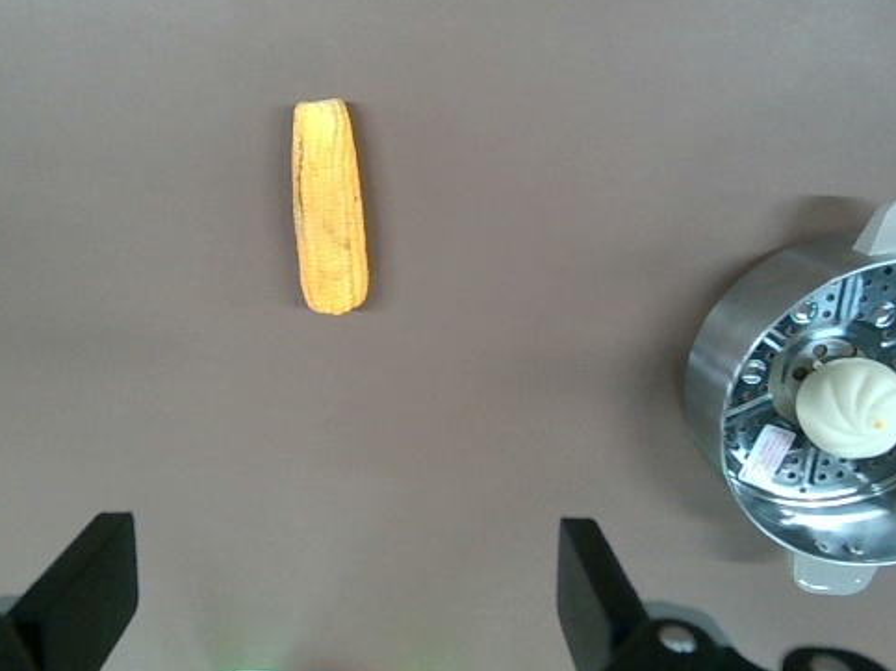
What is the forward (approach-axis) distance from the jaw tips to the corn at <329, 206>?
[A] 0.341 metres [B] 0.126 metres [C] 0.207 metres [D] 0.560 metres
[A] 0.341 metres
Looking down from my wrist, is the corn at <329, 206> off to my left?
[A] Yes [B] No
[A] Yes
